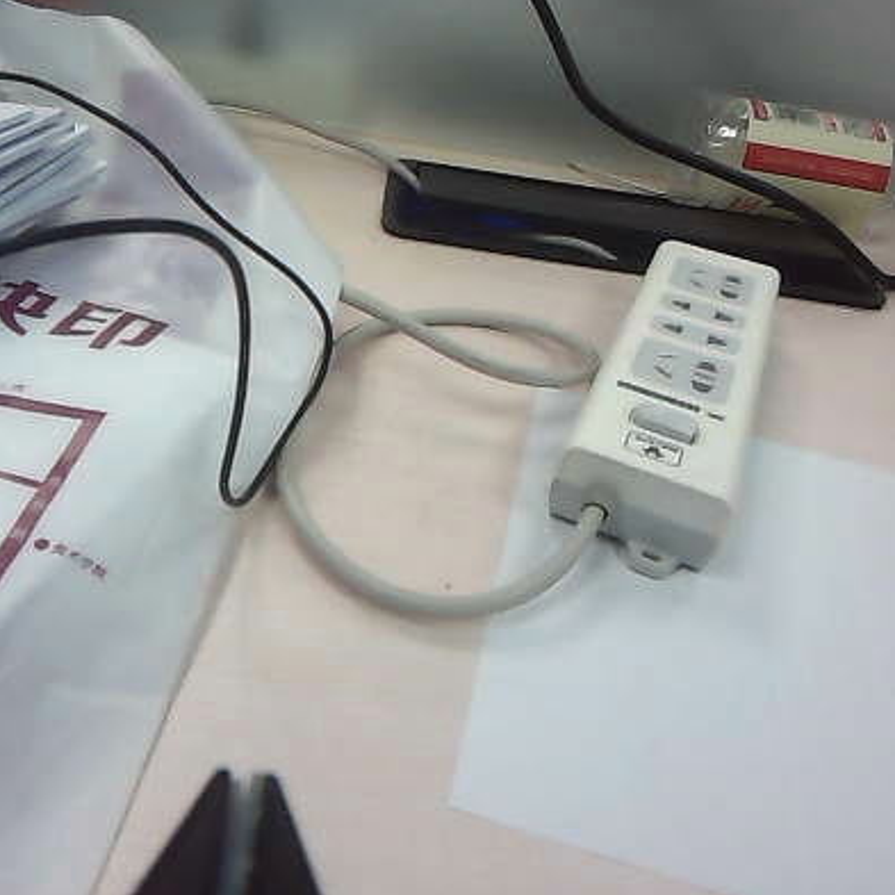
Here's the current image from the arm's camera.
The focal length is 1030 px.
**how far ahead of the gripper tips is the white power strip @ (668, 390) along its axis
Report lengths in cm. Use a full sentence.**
The axial distance from the jaws to the white power strip @ (668, 390) is 25.9 cm.

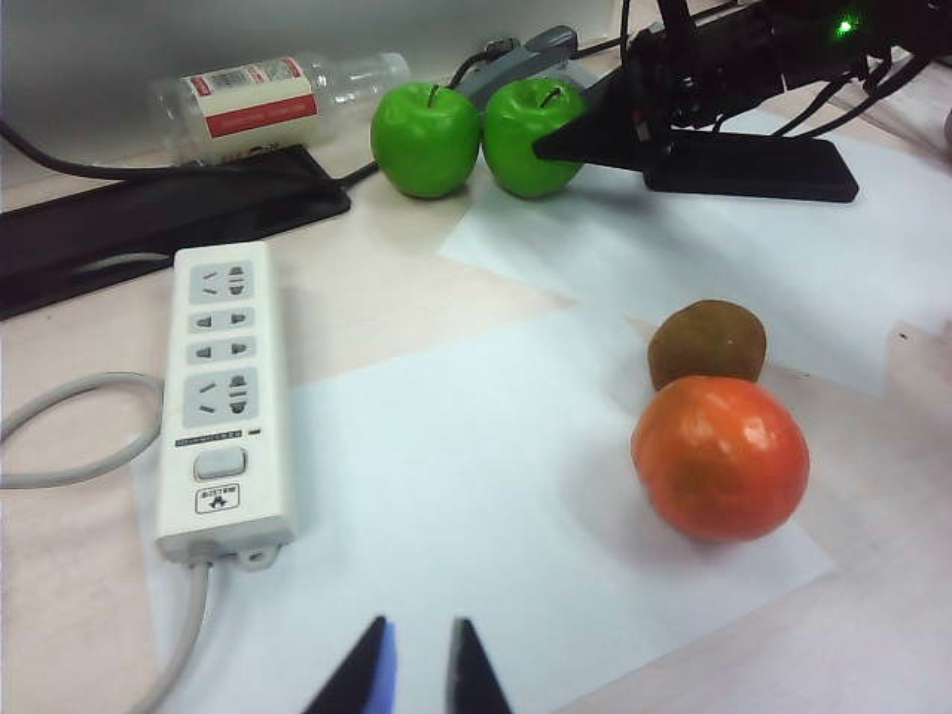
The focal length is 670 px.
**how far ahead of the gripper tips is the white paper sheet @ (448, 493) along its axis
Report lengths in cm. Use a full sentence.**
The axial distance from the jaws to the white paper sheet @ (448, 493) is 20.4 cm.

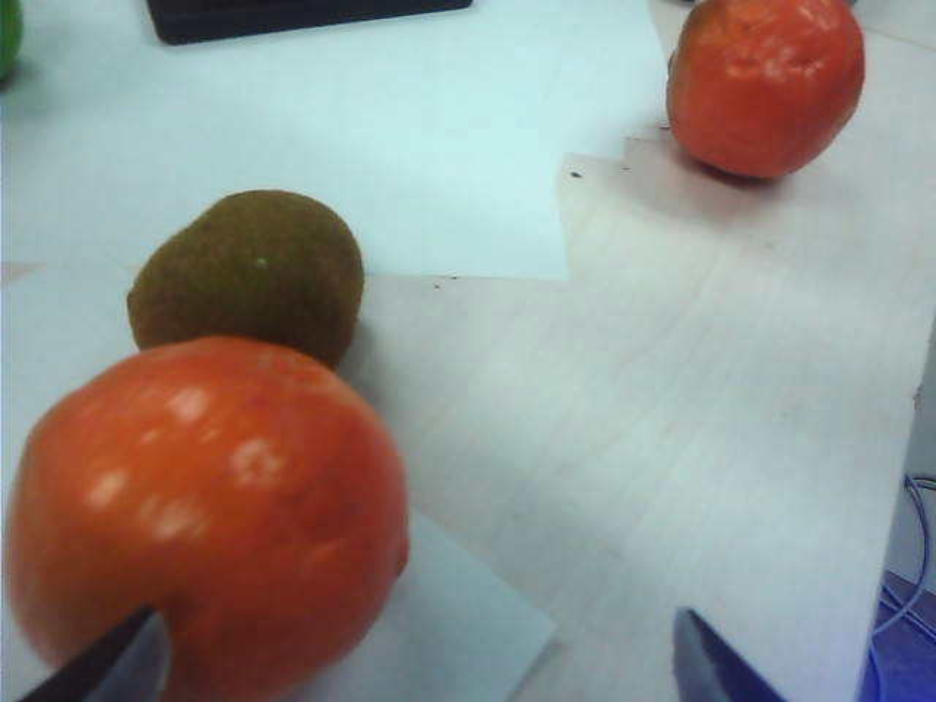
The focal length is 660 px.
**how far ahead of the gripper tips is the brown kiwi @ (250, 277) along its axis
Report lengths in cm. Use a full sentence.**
The axial distance from the jaws to the brown kiwi @ (250, 277) is 9.6 cm.

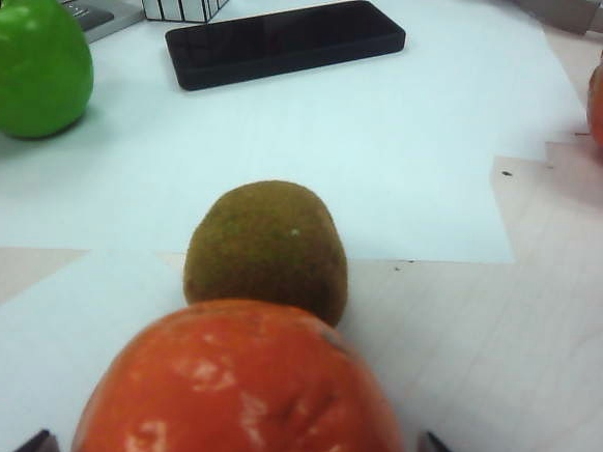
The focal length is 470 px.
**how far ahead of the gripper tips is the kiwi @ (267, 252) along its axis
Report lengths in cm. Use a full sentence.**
The axial distance from the jaws to the kiwi @ (267, 252) is 6.3 cm.

